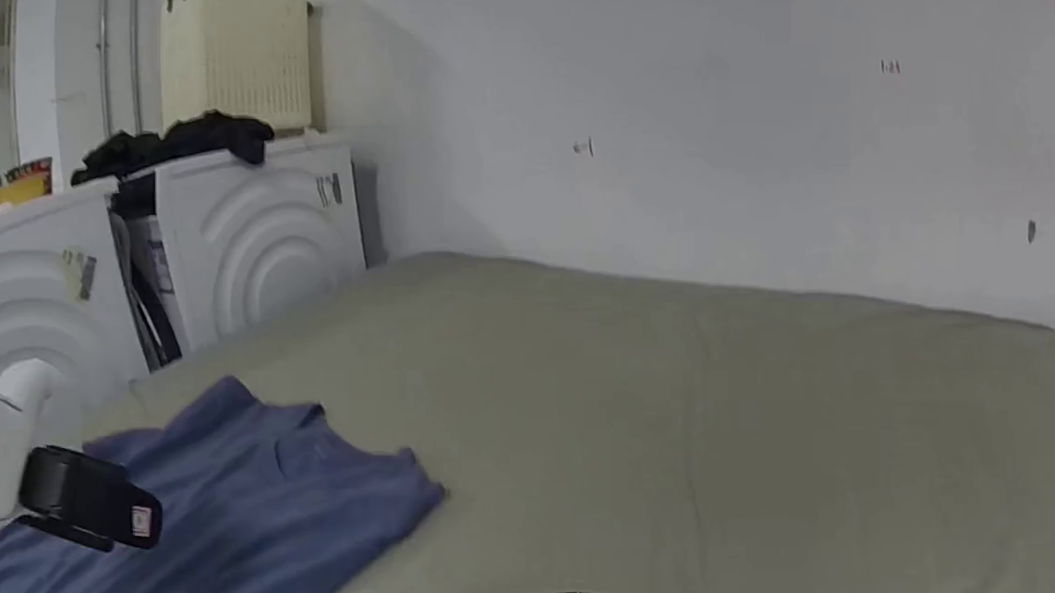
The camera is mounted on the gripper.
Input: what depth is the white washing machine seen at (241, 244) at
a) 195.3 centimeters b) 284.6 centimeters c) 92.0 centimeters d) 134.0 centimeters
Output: c
